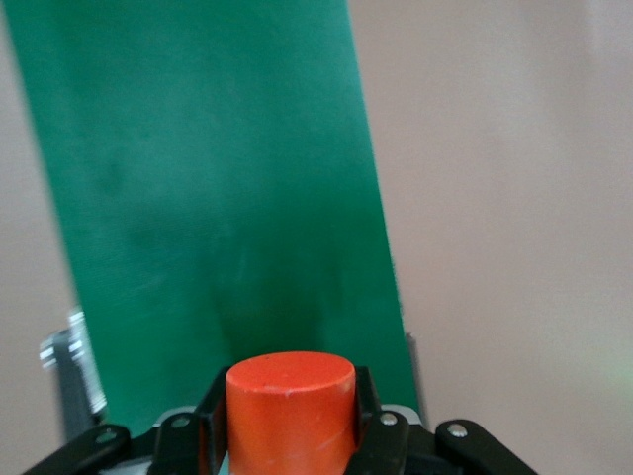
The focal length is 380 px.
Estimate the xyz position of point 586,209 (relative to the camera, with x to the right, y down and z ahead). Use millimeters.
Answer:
(231, -28, 330)

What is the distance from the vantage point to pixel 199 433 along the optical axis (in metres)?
0.11

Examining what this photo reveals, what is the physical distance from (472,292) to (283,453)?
0.741 ft

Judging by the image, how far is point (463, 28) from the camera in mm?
292

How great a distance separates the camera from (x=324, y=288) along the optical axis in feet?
0.63

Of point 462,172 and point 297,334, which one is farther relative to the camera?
point 462,172

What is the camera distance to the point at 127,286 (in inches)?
6.59

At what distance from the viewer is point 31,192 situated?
0.22m

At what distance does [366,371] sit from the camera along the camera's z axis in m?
0.15

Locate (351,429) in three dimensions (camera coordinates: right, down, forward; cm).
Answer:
(1.1, 6.3, 12.9)

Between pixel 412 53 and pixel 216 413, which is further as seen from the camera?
pixel 412 53

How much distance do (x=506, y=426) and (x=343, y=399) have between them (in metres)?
0.26

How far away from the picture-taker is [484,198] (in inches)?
11.83

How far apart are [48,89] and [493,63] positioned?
0.976ft

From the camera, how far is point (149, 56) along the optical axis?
6.58 inches

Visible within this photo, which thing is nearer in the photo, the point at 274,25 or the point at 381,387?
the point at 274,25

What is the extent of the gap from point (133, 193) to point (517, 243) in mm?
283

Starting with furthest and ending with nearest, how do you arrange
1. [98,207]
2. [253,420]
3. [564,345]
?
[564,345], [98,207], [253,420]

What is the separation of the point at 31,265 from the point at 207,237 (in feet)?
0.40

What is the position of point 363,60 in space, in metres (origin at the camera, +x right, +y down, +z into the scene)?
(0.031, -0.128, 0.269)

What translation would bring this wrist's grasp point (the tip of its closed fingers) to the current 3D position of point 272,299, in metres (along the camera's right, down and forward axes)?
(-0.012, -0.035, 0.020)

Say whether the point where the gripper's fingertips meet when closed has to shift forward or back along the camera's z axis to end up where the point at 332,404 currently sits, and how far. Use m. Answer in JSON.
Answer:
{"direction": "back", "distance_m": 0.042}

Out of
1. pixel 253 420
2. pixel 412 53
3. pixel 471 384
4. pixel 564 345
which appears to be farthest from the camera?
pixel 564 345

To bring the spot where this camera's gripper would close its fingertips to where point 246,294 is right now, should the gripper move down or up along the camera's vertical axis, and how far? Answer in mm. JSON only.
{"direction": "up", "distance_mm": 37}

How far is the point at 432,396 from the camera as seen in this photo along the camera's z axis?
29.2 centimetres

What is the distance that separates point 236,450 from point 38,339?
0.543 feet

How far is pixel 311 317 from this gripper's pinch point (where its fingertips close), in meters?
0.04
